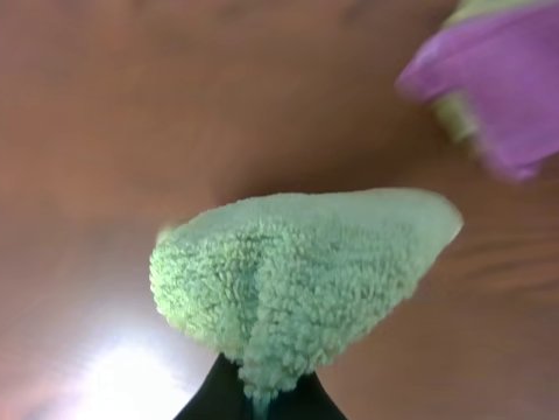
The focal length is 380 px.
(1) Looking at this photo, what's the depth of the point at (146, 326)?
1: 7 centimeters 2: 21 centimeters 3: 12 centimeters 4: 38 centimeters
Solution: 4
(2) I need to know if the point at (370, 383) is closer than 18 centimeters to the camera.
1: Yes 2: No
Solution: 2
(3) How far off is the point at (465, 403) from whoever took this picture?
1: 36 centimeters 2: 24 centimeters
Solution: 1
(4) From where this photo was taken, how far away is the point at (551, 61)?
1: 33 centimeters 2: 19 centimeters 3: 7 centimeters 4: 12 centimeters
Solution: 1
